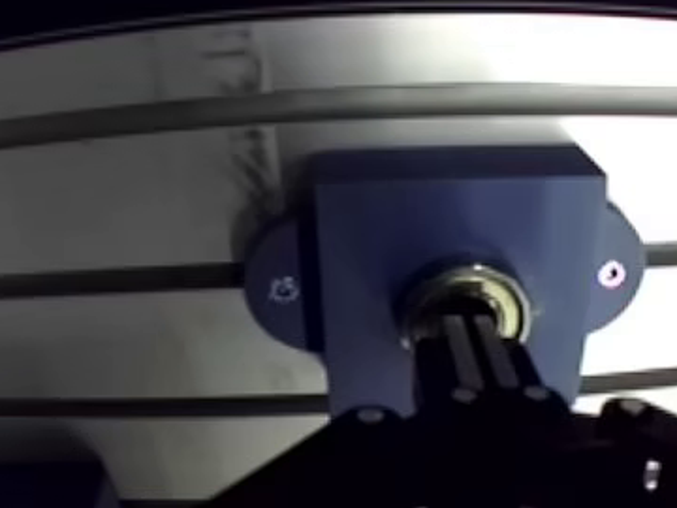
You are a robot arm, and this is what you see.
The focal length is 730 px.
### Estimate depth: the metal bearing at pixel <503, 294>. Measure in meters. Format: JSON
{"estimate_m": 0.182}

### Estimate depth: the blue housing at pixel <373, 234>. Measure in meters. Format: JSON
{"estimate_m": 0.179}

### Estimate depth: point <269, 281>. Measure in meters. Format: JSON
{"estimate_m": 0.203}

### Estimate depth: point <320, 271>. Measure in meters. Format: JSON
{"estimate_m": 0.184}

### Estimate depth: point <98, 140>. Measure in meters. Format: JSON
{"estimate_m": 0.192}

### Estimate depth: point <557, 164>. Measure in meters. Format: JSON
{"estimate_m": 0.182}

